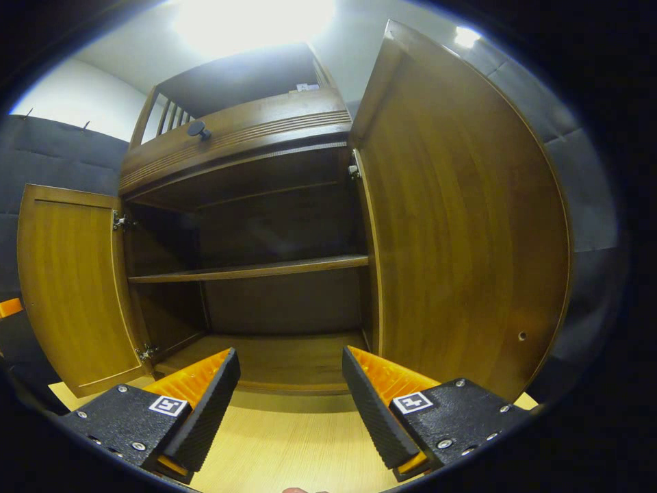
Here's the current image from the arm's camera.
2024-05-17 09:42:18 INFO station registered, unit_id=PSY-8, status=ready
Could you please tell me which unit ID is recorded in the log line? The unit ID recorded is PSY-8.
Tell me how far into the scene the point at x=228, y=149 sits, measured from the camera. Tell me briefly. About 30.9 cm from the camera.
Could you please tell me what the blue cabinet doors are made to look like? The doors are brown, with a wood look.
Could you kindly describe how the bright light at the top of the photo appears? Overexposed, with a white glare.
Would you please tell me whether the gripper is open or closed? The gripper is open, with a wide gap between its jaws.
